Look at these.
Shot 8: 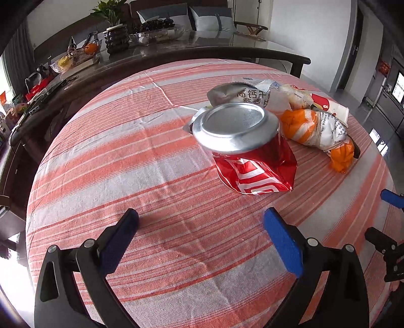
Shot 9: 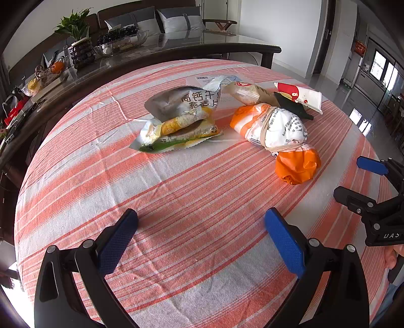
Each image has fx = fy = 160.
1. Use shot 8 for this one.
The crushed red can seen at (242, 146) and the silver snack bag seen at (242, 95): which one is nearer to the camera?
The closer one is the crushed red can.
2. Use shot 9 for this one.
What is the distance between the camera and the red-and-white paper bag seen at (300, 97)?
18.4 centimetres, roughly.
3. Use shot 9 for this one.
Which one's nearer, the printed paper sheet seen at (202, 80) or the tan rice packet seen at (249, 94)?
The tan rice packet is nearer the lens.
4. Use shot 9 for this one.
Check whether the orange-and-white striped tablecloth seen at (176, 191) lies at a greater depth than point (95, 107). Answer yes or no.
No.
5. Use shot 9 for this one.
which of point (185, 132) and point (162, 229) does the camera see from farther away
Point (185, 132) sits farther back.
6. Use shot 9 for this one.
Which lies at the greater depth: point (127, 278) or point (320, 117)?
Point (320, 117) is more distant.
